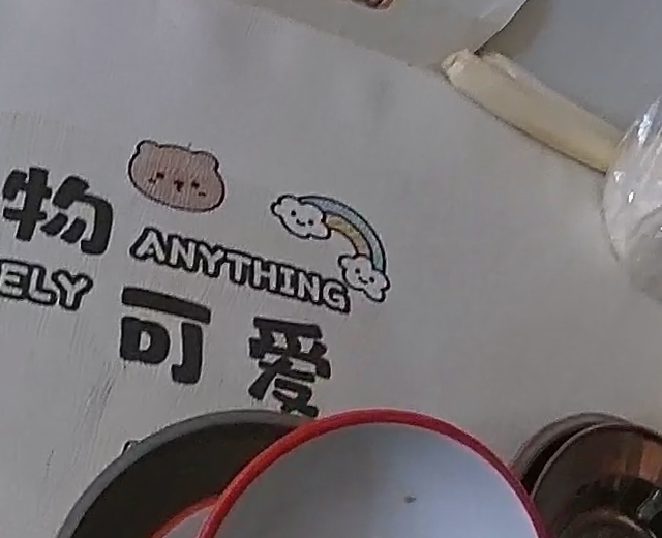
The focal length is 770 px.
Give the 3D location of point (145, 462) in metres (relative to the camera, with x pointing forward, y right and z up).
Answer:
(0.170, -0.042, -0.044)

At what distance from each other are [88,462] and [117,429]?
15 millimetres

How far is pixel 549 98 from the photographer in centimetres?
44.4

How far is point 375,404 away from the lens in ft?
0.962

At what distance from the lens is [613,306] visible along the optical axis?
41.4 centimetres

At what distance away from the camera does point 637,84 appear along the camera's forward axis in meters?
0.454

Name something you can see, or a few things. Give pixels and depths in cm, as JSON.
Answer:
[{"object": "white stick", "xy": [533, 106], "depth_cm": 43.6}, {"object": "dark round plate", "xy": [98, 514], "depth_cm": 16.0}]

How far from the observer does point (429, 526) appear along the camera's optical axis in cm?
17.2

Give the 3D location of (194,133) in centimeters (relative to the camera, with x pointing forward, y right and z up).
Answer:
(31.9, -5.5, 5.8)

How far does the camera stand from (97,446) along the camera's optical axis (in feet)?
0.749

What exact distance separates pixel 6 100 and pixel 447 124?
0.229 meters

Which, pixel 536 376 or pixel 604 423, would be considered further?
pixel 536 376

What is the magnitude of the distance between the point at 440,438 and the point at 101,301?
0.454ft

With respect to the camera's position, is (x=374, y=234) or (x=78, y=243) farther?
(x=374, y=234)

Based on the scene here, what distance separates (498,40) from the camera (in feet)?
1.409

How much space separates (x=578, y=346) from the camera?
0.379 m

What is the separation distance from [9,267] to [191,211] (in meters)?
0.077

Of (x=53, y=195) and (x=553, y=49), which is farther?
(x=553, y=49)
